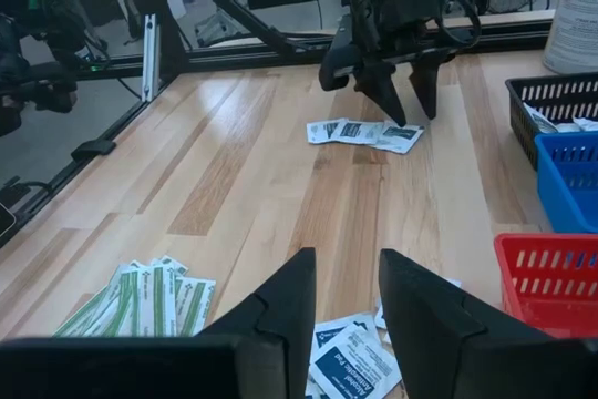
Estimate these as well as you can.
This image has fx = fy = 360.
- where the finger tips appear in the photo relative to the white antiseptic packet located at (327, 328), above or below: above
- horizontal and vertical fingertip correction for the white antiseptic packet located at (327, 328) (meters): 0.001 left and 0.120 down
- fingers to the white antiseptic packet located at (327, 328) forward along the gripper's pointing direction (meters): 0.111
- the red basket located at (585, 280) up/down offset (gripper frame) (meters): 0.077 down
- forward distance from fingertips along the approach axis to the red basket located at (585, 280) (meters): 0.105
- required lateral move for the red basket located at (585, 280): right
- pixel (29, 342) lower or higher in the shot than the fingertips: lower
